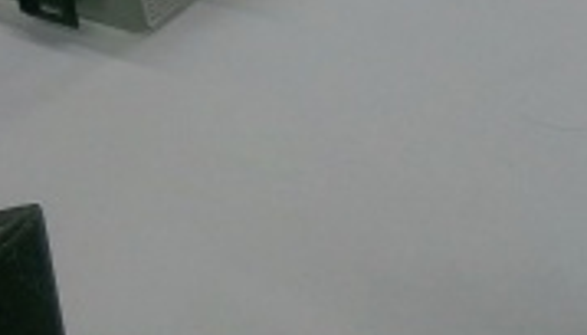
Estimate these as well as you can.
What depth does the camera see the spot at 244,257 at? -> Approximately 19.3 centimeters.
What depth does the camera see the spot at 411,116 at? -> Approximately 23.2 centimeters.
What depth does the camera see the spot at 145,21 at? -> Approximately 28.0 centimeters.
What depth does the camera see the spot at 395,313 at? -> Approximately 17.2 centimeters.
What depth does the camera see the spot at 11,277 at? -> Approximately 7.9 centimeters.
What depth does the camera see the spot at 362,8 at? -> Approximately 28.9 centimeters.
